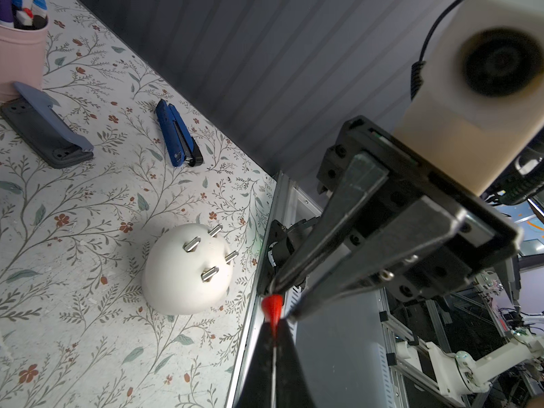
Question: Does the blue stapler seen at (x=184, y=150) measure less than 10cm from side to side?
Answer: Yes.

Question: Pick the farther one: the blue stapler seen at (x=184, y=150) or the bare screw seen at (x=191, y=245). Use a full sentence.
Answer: Looking at the blue stapler seen at (x=184, y=150) and the bare screw seen at (x=191, y=245), the one further back is the blue stapler.

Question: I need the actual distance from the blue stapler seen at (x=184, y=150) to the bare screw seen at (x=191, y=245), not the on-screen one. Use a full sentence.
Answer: From the blue stapler seen at (x=184, y=150) to the bare screw seen at (x=191, y=245) it is 26.0cm.

